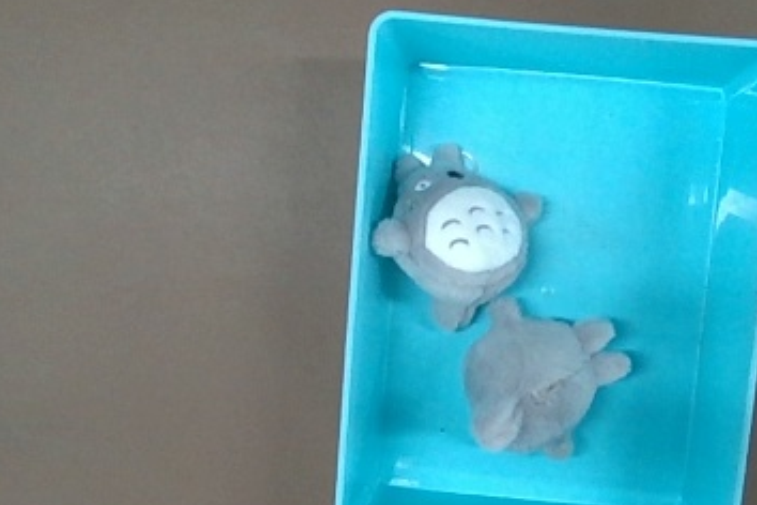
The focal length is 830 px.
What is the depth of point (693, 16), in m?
0.56
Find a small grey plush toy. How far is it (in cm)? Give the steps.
Pixel: (537, 371)
Edges: (465, 366), (593, 395)
Span in the image = √((593 - 465)² + (395 - 366)²) = 131 px
Real span ≈ 8.5 cm
Distance = focal length × real span / span in the image = 830 × 8.5 / 131 = 53.9 cm
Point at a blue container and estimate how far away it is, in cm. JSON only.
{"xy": [646, 135], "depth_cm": 57.0}
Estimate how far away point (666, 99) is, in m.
0.57
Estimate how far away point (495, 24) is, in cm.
46.6
